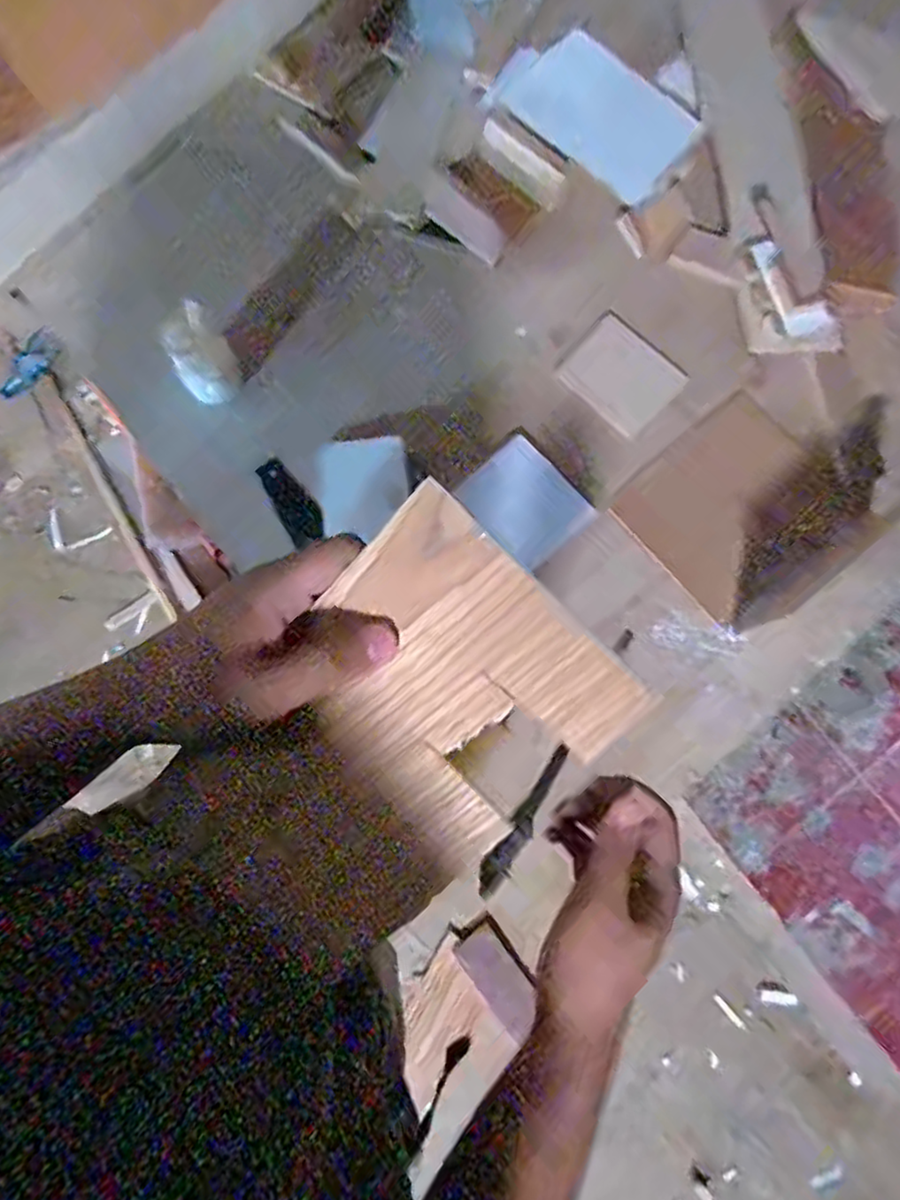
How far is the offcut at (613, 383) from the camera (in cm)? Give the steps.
Opposite edges: (580, 340), (662, 411)
Physical span ≈ 13.1 cm
Apparent span = sqrt((662 - 580)^2 + (411 - 340)^2) = 108 px
Focal length ≈ 660 px
Depth = focal length * physical span / apparent span = 660 * 13.1 / 108 = 80.1 cm
